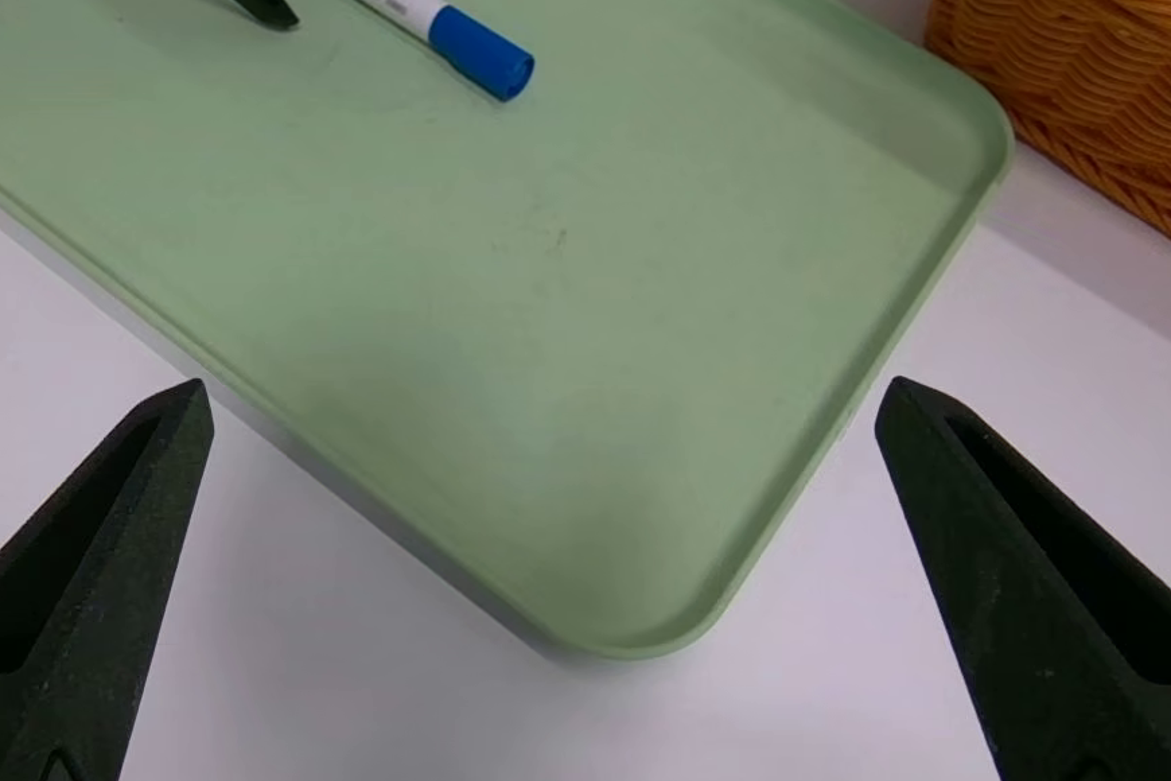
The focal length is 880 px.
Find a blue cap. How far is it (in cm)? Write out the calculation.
Pixel: (486, 57)
Edge pixels: (431, 24), (526, 84)
Size in pixels = √((526 - 431)² + (84 - 24)²) = 112 px
Physical size ≈ 4.1 cm
Distance = focal length × physical size / size in pixels = 880 × 4.1 / 112 = 32.2 cm
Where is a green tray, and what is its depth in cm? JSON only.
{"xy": [557, 295], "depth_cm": 28.8}
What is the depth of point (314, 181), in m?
0.298
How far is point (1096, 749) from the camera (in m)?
0.072
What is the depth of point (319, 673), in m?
0.238
